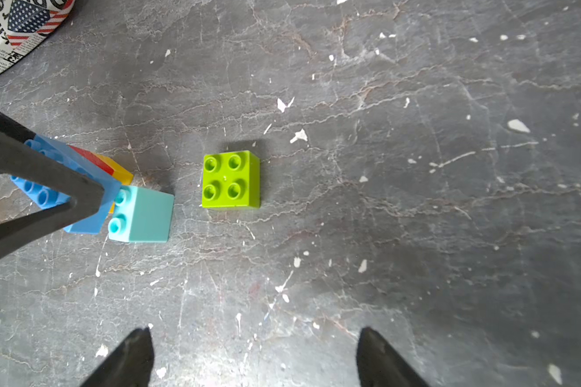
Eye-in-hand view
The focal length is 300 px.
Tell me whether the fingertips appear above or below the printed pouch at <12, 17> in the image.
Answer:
below
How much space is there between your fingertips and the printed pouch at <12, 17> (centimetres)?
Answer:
34.5 centimetres
